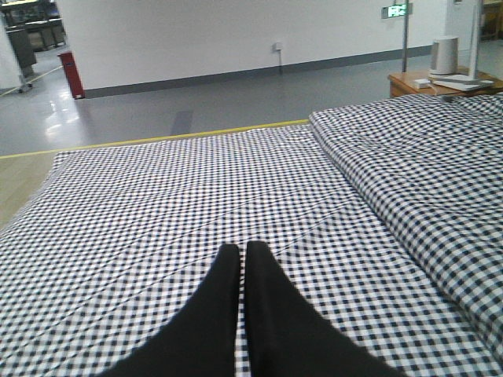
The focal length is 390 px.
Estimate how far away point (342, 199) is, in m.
1.014
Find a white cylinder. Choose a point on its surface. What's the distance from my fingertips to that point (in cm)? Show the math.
Where the fingertips would meet: pixel (243, 269), depth ≈ 12.0 cm
White cylinder: pixel (444, 47), depth ≈ 187.4 cm
Ahead = object depth - fingertip depth = 187.4 - 12.0 = 175.4 cm
Right of the fingertips ≈ 96.1 cm
Down from the fingertips ≈ -62.7 cm
Total distance = sqrt(ahead^2 + right^2 + down^2) = sqrt(175.4^2 + 96.1^2 + (-62.7)^2) = 209.6 cm
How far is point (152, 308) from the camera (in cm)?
73.3
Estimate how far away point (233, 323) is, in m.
0.078
